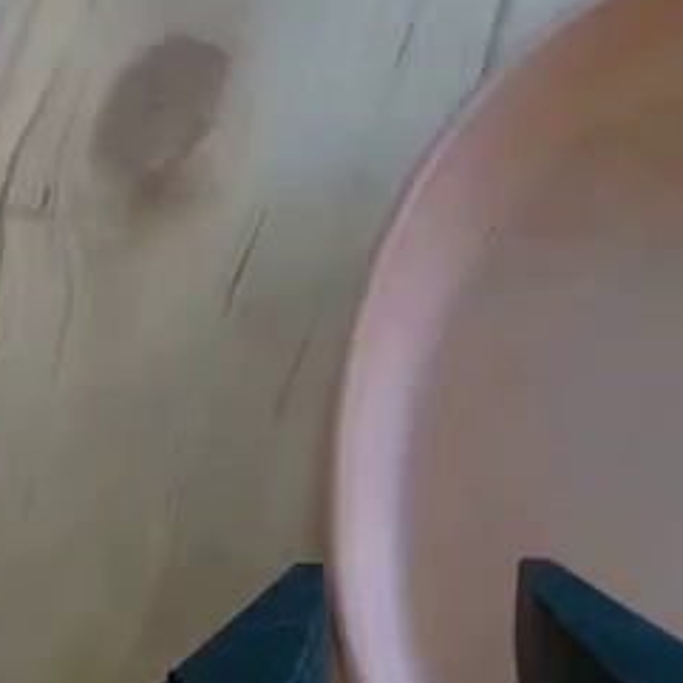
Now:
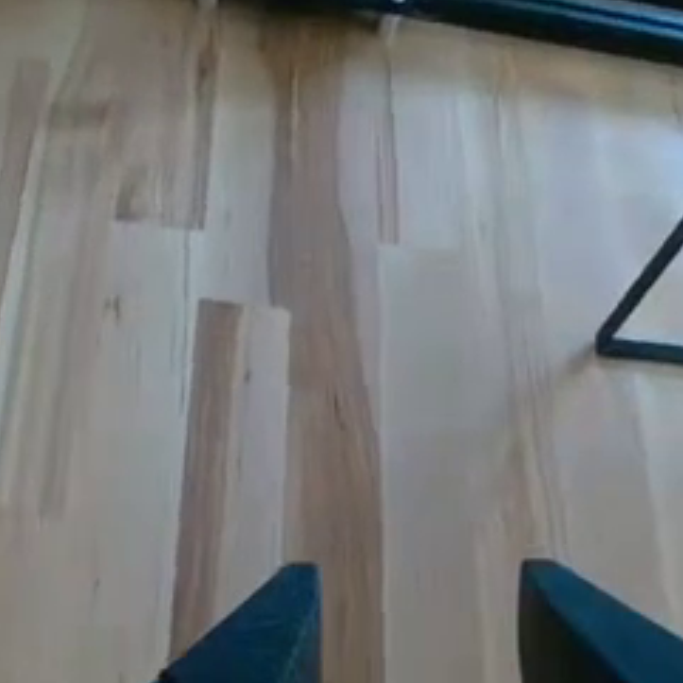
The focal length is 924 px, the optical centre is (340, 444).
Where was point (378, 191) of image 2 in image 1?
out of view
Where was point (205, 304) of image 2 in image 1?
out of view
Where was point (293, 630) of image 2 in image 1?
on the gripper
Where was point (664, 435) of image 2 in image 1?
out of view
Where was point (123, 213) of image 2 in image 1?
out of view
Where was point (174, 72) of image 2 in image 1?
out of view
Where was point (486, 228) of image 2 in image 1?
out of view
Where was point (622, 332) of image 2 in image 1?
out of view
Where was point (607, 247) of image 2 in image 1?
out of view
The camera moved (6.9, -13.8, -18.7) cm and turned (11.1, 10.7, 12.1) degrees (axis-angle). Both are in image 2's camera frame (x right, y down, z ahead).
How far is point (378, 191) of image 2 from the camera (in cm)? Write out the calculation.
In image 1: out of view, so can't triangulate
Depth: about 49.2 cm
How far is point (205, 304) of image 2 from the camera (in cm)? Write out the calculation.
In image 1: out of view, so can't triangulate
Depth: about 43.9 cm
